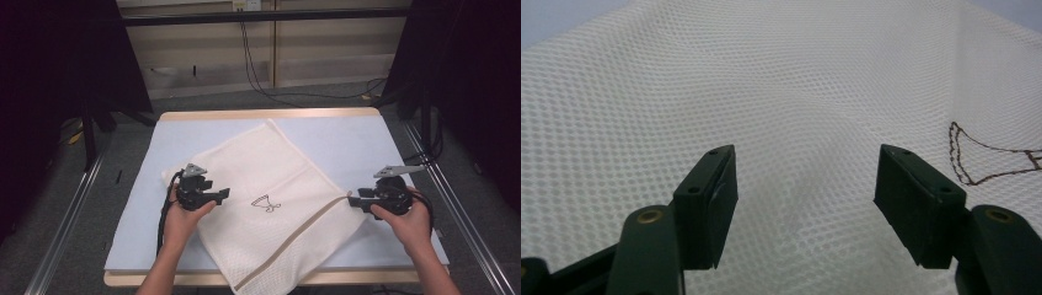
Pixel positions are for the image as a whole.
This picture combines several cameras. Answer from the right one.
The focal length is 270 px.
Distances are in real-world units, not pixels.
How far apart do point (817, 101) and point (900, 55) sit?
9.9 centimetres

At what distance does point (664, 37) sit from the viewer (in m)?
0.191

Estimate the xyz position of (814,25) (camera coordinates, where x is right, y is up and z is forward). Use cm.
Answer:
(2.8, 10.6, 22.9)

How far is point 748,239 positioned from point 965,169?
15.5 cm

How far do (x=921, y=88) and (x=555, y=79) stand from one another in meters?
0.256

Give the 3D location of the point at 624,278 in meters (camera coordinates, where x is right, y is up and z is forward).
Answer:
(-0.029, -0.024, 0.049)

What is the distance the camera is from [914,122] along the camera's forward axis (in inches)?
7.71

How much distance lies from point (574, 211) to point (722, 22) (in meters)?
0.161

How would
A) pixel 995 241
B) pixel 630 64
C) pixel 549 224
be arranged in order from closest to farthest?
pixel 995 241
pixel 549 224
pixel 630 64

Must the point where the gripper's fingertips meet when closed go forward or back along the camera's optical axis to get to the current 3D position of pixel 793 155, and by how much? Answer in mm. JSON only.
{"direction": "forward", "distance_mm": 49}

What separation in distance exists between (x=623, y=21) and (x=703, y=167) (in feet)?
0.532

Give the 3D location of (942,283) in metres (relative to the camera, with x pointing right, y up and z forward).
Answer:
(0.081, -0.068, 0.133)

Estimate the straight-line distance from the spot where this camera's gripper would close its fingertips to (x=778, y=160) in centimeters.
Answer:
4.8

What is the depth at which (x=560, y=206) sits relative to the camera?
0.422ft

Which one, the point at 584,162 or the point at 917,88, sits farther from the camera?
the point at 917,88

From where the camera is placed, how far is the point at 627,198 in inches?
5.34

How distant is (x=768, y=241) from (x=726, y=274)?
0.025 metres

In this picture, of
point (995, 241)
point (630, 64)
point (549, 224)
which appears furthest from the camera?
point (630, 64)

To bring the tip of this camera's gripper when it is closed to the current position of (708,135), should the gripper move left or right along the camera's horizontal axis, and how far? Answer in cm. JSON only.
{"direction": "left", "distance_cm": 5.4}

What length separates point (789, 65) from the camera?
0.660ft

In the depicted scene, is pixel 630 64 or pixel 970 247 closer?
pixel 970 247

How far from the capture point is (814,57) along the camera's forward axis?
0.688 ft

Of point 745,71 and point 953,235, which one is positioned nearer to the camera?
point 953,235

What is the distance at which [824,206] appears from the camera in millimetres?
152

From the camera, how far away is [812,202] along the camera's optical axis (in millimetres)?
152

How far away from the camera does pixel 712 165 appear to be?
0.275 feet

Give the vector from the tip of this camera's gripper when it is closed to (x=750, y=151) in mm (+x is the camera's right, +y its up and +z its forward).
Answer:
(-28, 5, 46)
